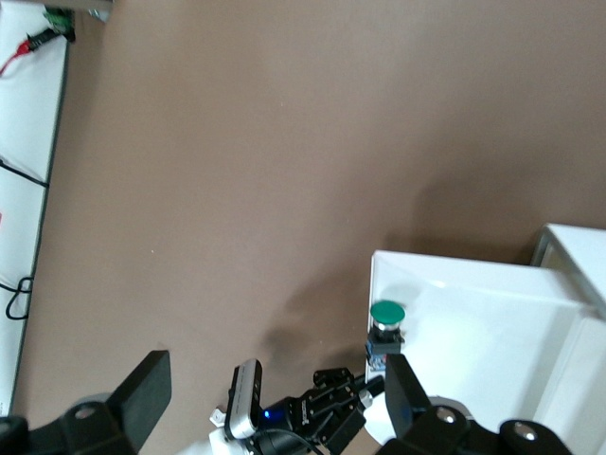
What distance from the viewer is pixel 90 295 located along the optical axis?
0.68m

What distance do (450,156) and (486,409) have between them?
0.31 m

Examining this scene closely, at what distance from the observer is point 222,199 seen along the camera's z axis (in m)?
0.51

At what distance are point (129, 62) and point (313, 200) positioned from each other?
29.2 cm

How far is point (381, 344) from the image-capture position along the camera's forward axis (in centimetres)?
40.7

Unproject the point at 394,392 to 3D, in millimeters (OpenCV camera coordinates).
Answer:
(32, 59, 131)

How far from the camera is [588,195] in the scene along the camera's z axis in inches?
15.39

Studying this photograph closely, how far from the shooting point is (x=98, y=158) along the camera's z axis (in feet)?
1.76

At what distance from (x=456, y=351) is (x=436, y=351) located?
0.072 ft

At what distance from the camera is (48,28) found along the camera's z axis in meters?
0.46

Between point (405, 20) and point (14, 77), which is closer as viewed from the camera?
point (405, 20)

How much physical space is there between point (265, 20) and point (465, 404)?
50.9 centimetres

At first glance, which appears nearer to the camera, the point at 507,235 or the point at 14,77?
the point at 507,235

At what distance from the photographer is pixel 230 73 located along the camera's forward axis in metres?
0.43

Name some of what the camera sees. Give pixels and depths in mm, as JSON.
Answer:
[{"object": "button", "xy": [387, 327], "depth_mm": 398}]

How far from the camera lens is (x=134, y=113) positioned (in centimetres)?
49.0

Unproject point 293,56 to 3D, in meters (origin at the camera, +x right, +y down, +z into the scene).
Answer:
(-0.014, -0.193, 0.408)

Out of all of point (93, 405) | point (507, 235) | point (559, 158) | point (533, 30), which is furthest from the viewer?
point (507, 235)
